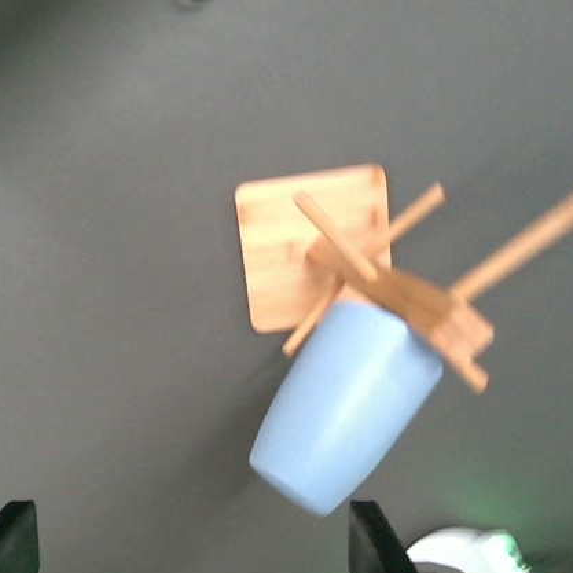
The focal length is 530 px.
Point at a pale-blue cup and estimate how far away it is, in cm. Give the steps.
Position in the image: (362, 377)
Edges: (278, 490), (402, 321)
Size in the image = √((402 − 278)² + (490 − 321)²) = 210 px
Real size ≈ 11.2 cm
Distance = focal length × real size ÷ size in the image = 530 × 11.2 ÷ 210 = 28.3 cm
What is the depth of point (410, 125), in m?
0.555
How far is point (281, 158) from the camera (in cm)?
55.9
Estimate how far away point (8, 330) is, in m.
0.597
